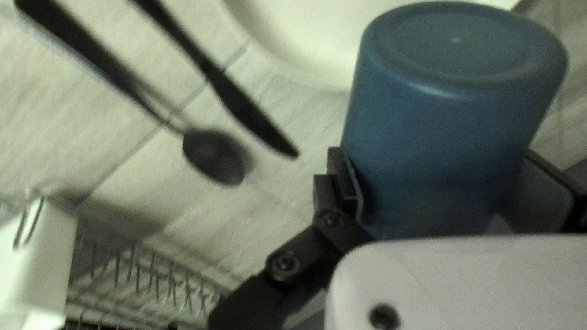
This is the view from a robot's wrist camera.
Prompt: Which one is closer up, pixel (540, 67) or pixel (66, 163)?
Response: pixel (540, 67)

Prompt: what is distance of pixel (301, 269) to the camera
No need to be exact. Write numbers in words.
Response: one hundred millimetres

Prompt: camera to pixel (301, 254) distance pls
No need to be exact. Write numbers in words.
Response: one hundred five millimetres

Prompt: Estimate how far from the lens pixel (311, 44) is. No need to be exact. Write numbers in words.
Response: two hundred forty-six millimetres

Prompt: please estimate depth for pixel (187, 305)
No need to be exact. Write numbers in words.
Response: four hundred seventy-one millimetres

